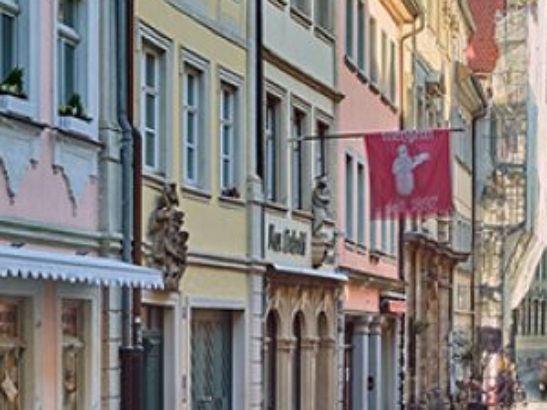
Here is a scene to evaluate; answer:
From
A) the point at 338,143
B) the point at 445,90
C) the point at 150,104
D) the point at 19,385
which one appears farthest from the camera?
the point at 445,90

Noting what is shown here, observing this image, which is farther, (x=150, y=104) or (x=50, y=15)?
(x=150, y=104)

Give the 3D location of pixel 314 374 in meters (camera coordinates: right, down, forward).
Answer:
(0.66, 2.74, 26.98)

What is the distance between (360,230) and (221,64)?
10.5m

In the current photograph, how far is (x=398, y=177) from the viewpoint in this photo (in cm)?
2482

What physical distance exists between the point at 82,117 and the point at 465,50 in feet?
127

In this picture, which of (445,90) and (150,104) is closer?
(150,104)

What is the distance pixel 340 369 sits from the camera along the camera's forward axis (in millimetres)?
28592

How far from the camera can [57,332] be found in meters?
16.5

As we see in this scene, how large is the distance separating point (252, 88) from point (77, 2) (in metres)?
6.28

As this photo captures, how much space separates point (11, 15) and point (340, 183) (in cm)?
1397

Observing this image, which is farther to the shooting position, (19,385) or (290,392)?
(290,392)

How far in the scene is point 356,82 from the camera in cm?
3115

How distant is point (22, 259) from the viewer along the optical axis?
14.1 meters

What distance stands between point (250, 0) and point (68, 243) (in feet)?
24.5

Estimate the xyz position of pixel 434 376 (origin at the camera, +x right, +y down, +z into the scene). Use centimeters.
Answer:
(414, 440, 4265)

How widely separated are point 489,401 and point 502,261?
8.07m

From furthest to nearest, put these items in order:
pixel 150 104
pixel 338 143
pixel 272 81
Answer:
pixel 338 143
pixel 272 81
pixel 150 104

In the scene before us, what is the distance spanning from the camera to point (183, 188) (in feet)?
67.3

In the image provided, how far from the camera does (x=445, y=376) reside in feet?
145

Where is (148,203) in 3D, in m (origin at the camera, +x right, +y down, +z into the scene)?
(-1.41, -0.02, 19.09)

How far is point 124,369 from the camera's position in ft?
59.0

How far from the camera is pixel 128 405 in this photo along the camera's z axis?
18049mm
